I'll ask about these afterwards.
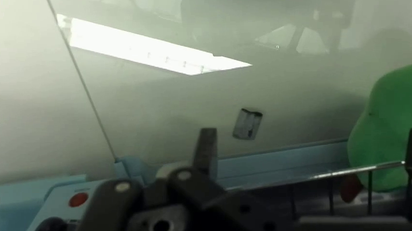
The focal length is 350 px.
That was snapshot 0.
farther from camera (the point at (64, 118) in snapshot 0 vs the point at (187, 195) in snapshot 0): The point at (64, 118) in snapshot 0
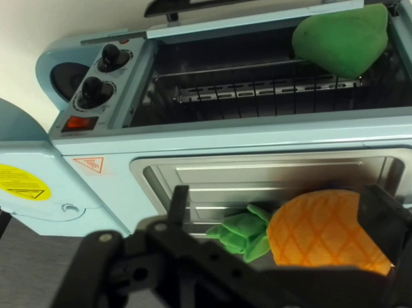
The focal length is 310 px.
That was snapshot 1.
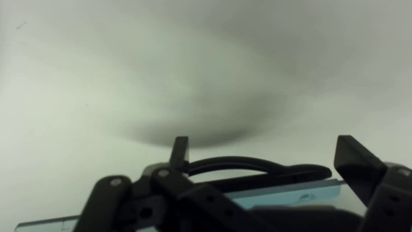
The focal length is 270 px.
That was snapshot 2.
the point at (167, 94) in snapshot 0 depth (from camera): 264 millimeters
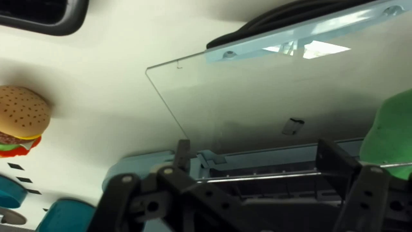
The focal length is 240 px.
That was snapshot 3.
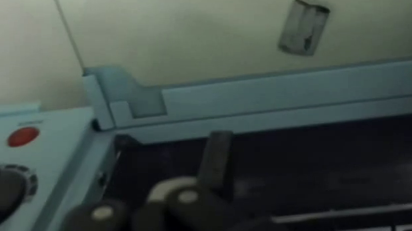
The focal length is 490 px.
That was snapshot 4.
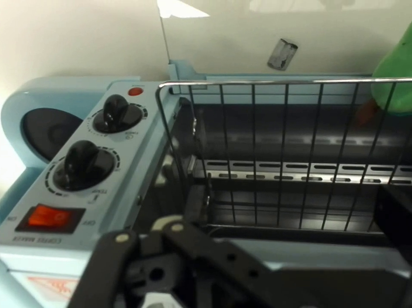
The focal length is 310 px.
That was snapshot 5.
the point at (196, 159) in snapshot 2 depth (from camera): 212 millimeters
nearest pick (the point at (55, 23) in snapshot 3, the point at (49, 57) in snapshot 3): The point at (55, 23) in snapshot 3
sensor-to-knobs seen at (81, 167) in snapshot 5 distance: 204 millimeters
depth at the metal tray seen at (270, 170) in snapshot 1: 265 millimeters
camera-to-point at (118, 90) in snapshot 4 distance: 208 millimeters
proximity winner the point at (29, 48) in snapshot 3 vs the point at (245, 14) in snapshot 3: The point at (245, 14) in snapshot 3
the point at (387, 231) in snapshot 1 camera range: 131 millimeters
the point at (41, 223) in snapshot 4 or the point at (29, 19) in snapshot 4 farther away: The point at (29, 19) in snapshot 4
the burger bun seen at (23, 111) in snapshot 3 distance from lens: 270 millimeters
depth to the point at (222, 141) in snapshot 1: 240 millimeters
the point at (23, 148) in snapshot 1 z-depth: 275 millimeters
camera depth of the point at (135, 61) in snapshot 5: 304 millimeters
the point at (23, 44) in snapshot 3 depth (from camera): 245 millimeters
